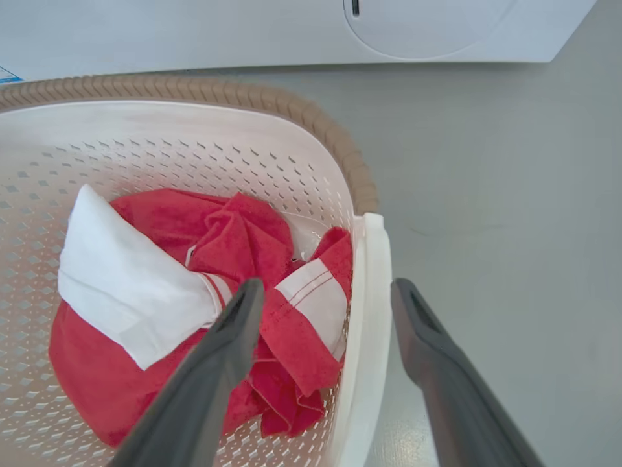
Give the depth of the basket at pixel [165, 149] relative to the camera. approx. 0.204m
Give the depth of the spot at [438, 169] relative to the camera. approx. 0.251m
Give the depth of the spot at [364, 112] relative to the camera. approx. 0.269m
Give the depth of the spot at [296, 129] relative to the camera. approx. 0.140m
